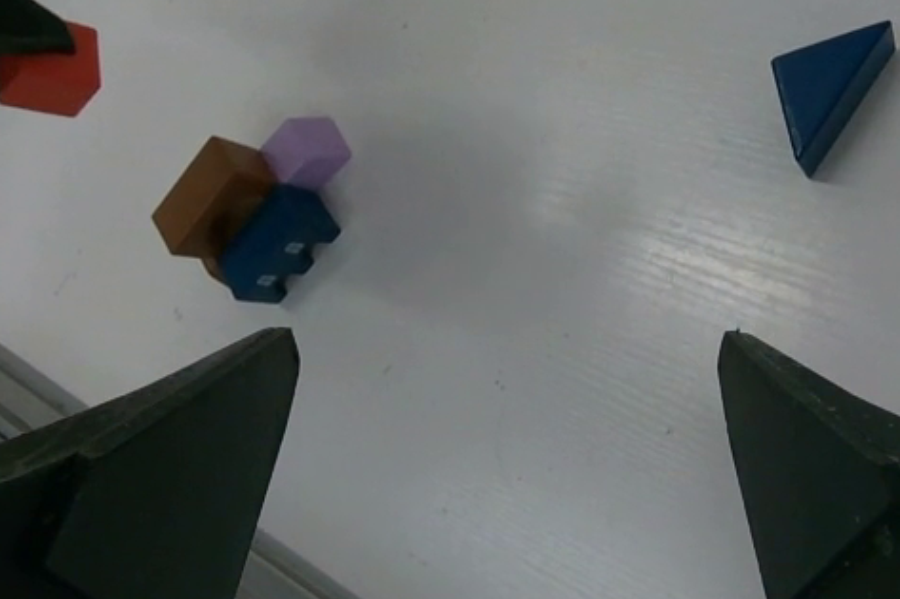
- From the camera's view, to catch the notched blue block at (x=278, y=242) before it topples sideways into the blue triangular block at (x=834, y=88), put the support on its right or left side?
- Right
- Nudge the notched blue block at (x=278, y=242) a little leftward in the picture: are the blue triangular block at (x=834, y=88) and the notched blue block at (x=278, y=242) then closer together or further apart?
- Further apart
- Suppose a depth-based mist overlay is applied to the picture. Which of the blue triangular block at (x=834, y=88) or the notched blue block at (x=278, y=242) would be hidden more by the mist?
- The notched blue block
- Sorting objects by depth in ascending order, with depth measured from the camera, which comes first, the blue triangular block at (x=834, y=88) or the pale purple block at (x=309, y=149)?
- The blue triangular block
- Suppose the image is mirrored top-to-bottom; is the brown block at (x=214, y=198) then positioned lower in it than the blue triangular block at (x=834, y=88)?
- No
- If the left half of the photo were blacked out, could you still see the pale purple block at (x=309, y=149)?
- No
